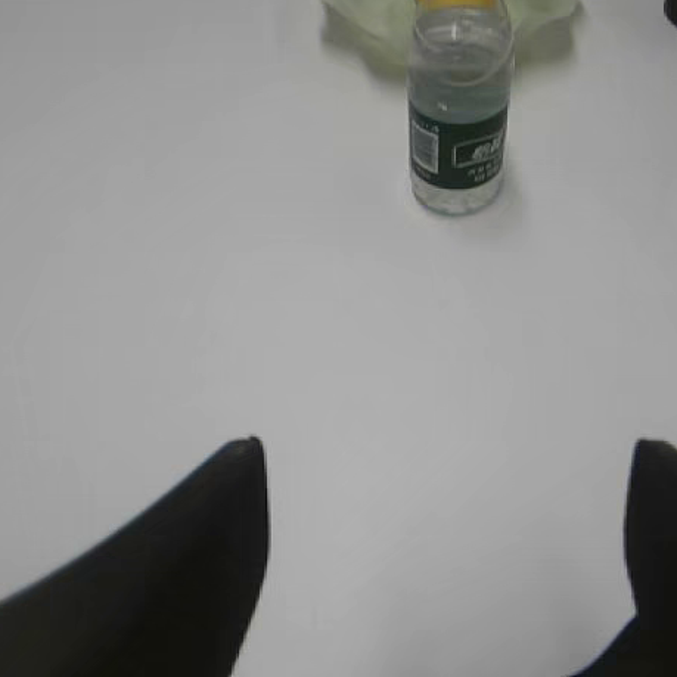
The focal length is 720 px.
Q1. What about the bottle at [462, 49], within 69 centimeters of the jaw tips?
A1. Yes

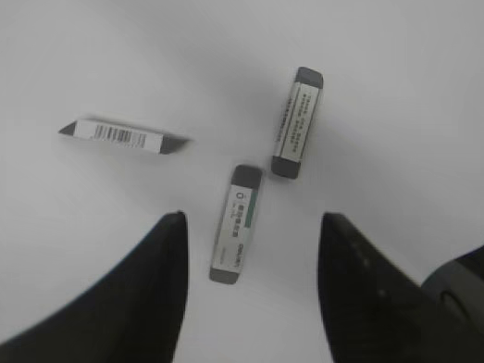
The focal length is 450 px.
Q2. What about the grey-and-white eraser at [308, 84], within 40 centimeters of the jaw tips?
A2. Yes

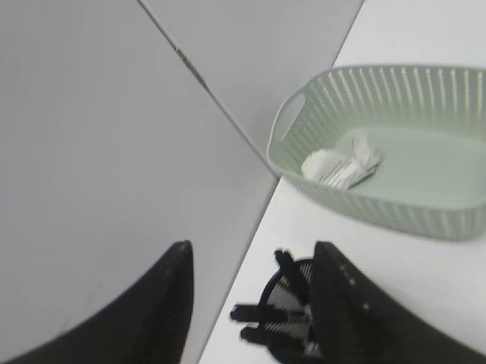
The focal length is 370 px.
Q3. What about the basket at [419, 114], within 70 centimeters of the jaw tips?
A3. Yes

